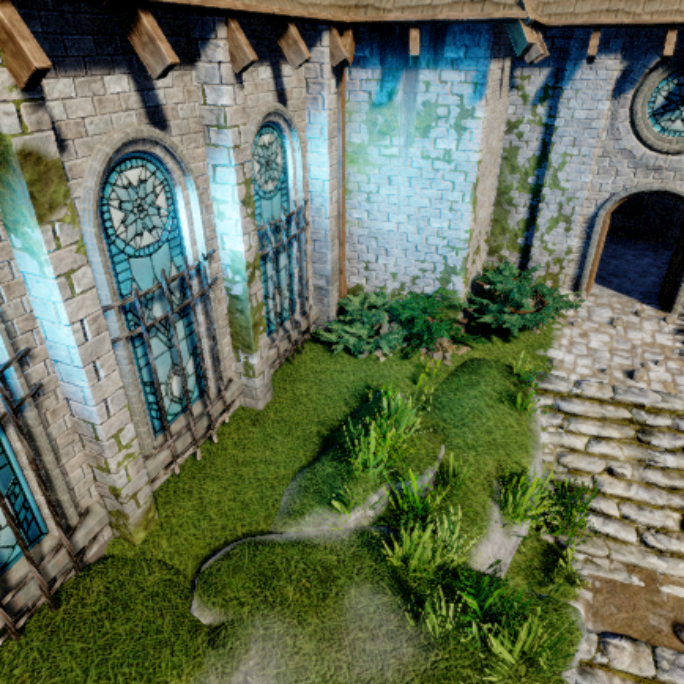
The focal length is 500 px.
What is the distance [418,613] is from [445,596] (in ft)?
1.23

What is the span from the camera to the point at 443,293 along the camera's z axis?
10.7 meters

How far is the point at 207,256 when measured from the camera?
7027 mm

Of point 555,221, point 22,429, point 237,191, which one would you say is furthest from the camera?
point 555,221

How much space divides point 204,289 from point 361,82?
5.47 metres

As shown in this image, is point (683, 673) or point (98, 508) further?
point (683, 673)

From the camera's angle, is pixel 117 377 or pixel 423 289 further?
pixel 423 289

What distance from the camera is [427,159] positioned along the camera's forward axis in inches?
387

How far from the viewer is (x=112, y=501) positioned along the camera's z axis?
243 inches

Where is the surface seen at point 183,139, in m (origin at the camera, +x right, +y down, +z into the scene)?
(-2.00, -2.56, 6.42)

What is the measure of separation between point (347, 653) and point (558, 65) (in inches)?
458

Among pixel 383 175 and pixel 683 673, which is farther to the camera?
pixel 383 175

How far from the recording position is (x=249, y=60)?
617 centimetres

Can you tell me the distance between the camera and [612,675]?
24.2 feet

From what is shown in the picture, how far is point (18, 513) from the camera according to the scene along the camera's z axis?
5.34m

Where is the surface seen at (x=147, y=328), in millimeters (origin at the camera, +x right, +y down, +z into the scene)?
(-2369, -164, 6177)

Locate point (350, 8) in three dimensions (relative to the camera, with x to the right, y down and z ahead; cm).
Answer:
(16, -581, 881)

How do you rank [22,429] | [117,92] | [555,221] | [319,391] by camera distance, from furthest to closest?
[555,221], [319,391], [117,92], [22,429]

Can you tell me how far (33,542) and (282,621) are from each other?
2.88m

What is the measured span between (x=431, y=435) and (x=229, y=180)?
495 centimetres

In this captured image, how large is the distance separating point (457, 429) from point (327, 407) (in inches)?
90.3

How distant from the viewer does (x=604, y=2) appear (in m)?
9.77

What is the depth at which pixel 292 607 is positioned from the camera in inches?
218
